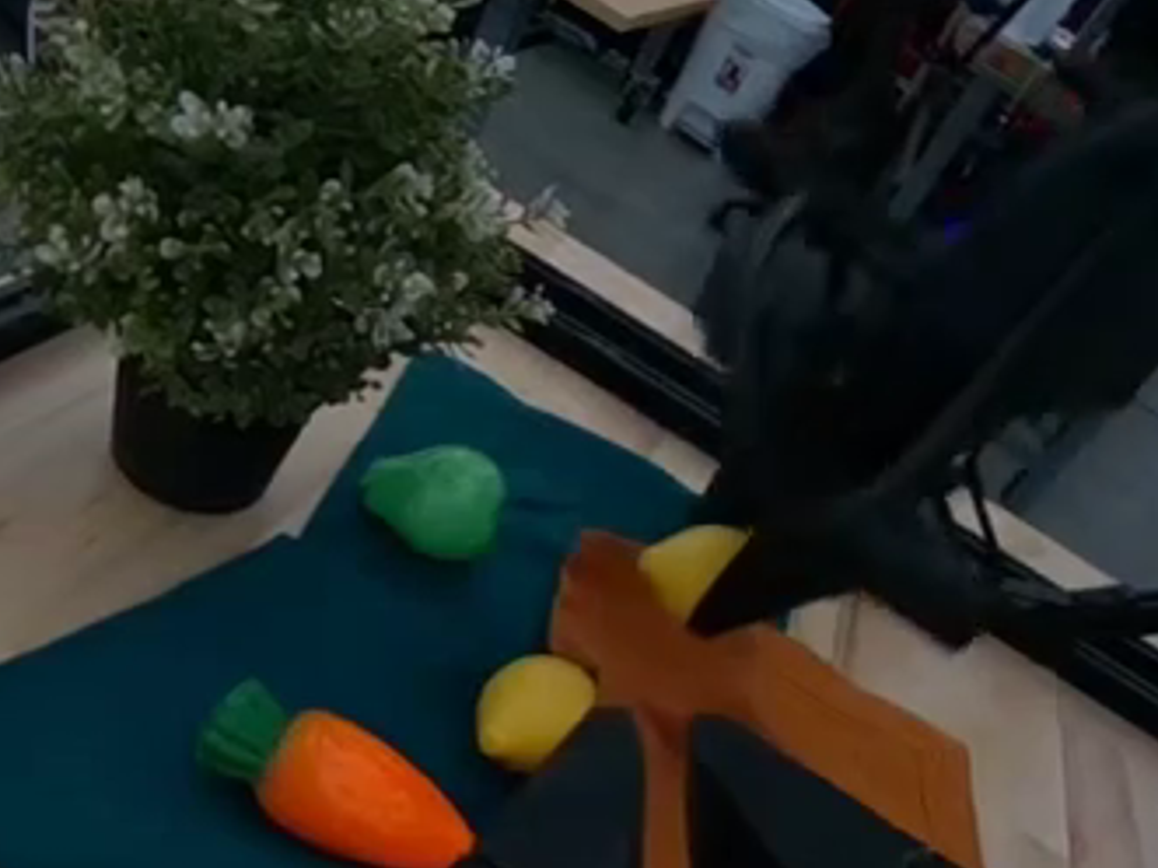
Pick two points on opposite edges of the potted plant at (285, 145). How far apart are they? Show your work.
Physical size ~ 14.9 cm
Endpoints: (46, 295), (455, 39)
Size in the image = sqrt((455 - 46)**2 + (295 - 39)**2) = 483 px
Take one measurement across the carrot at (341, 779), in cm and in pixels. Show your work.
Physical size ~ 3.7 cm
Endpoints: (303, 837), (371, 735)
Size in the image = sqrt((371 - 303)**2 + (837 - 735)**2) = 123 px
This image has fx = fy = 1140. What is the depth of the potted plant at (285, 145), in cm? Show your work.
Distance from the camera = focal length * physical size / size in the image = 1140 * 14.9 / 483 = 35.2 cm
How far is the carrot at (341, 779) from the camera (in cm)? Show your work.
Distance from the camera = focal length * physical size / size in the image = 1140 * 3.7 / 123 = 34.3 cm
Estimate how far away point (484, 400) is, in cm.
60.0
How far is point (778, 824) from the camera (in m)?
0.08
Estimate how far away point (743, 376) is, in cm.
37.1
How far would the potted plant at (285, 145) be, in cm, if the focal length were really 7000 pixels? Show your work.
Distance from the camera = focal length * physical size / size in the image = 7000 * 14.9 / 483 = 215.9 cm
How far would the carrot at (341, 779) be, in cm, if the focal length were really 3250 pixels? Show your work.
Distance from the camera = focal length * physical size / size in the image = 3250 * 3.7 / 123 = 97.8 cm
